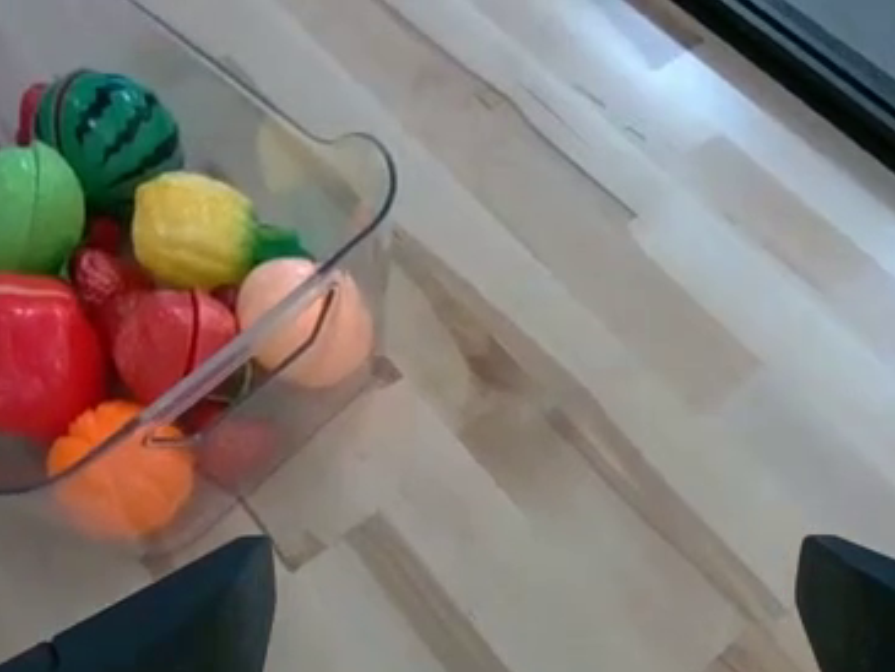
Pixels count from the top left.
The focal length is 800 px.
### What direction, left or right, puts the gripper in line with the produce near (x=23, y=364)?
left

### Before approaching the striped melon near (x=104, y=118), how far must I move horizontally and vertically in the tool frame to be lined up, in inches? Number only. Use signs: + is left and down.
6.8, -2.5

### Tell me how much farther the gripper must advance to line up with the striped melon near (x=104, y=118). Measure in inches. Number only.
10.4

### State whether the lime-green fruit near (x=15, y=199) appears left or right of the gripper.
left

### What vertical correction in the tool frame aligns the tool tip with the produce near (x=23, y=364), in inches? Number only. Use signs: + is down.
0.9

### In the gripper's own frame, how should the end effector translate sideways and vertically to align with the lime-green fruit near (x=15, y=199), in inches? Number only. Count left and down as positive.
7.7, -1.3

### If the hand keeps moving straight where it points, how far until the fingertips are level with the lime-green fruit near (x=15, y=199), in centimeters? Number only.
22.8

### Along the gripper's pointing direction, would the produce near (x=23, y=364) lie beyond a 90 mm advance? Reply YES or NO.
YES

